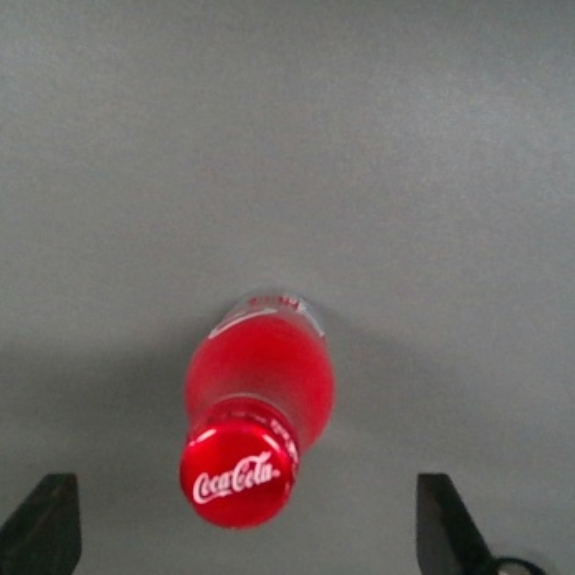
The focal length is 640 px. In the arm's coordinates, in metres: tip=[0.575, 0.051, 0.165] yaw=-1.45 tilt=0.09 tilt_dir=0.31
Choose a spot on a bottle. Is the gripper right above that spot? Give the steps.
Bottle: pixel (253, 413)
Spot straight below the gripper: (240, 490)
Gap right in the image: about 0.004 m
Gap up in the image: about 0.020 m
Image right, in the arm's axes = (cos(yaw), sin(yaw)) = (cos(-1.45), sin(-1.45)) = (0.121, -0.993)
Image up, in the arm's axes = (-sin(yaw), cos(yaw)) = (0.993, 0.121)
Move = gap right * image right + gap up * image up = 0.004 * (0.121, -0.993) + 0.020 * (0.993, 0.121) = (0.020, -0.002) m
Target = tip + move = (0.575, 0.051) + (0.020, -0.002) = (0.595, 0.049) m
Distance to move = sqrt(0.020^2 + (-0.002)^2) = 0.02010 m
Lined up (within 0.02 m)? 0.02010 >= 0.02, so no
